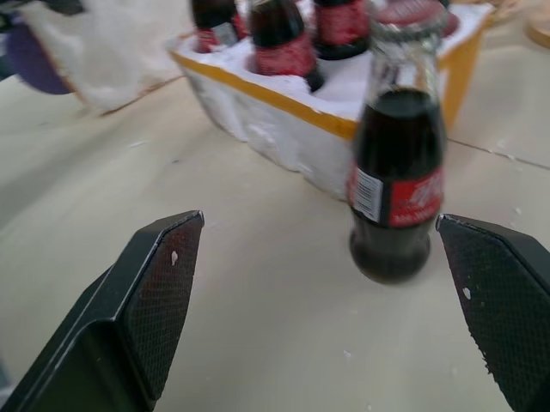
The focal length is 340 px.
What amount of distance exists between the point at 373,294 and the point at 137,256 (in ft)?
0.66

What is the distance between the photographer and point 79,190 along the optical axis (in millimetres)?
399

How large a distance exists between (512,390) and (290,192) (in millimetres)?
254

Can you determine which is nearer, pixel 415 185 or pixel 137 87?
pixel 415 185

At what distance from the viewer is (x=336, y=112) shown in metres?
0.21

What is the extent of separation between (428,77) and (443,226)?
0.284 ft

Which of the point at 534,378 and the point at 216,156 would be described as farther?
the point at 216,156

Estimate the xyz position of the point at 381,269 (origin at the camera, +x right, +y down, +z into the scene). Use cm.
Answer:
(7.4, 4.4, 22.9)

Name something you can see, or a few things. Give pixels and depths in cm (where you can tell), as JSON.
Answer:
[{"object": "table", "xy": [259, 326]}, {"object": "crate", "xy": [284, 120], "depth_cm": 25.8}]

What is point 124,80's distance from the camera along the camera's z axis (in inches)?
18.94

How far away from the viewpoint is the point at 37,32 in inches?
15.77

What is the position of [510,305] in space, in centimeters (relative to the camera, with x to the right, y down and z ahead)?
(4.9, 2.0, 6.8)

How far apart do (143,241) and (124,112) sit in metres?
0.50

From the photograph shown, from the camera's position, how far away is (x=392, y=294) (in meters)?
0.23

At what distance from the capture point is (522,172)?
0.28 m

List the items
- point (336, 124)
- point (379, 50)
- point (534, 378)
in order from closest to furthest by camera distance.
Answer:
point (534, 378)
point (379, 50)
point (336, 124)

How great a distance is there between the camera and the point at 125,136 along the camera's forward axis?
1.520ft

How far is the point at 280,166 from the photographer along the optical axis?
0.34 m
